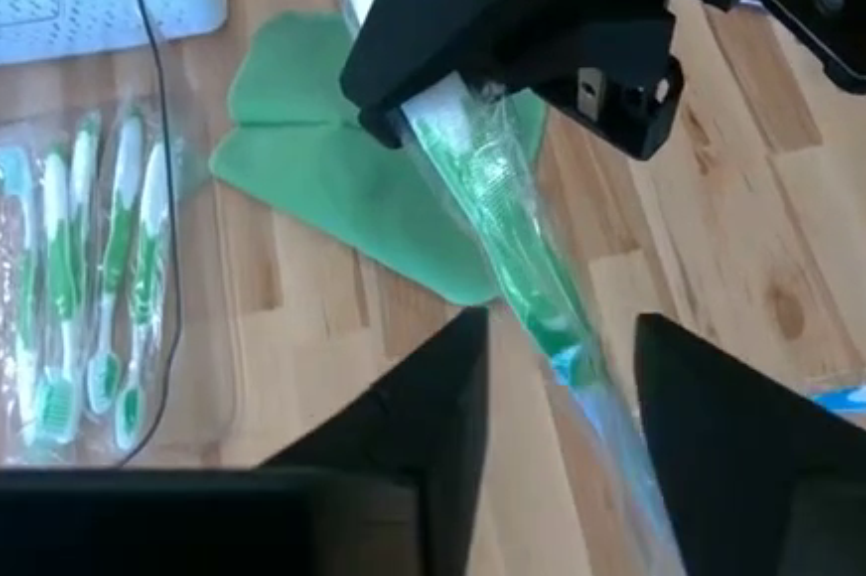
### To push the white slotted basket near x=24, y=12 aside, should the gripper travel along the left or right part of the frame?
left

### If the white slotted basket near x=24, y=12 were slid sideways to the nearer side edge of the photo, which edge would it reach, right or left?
left

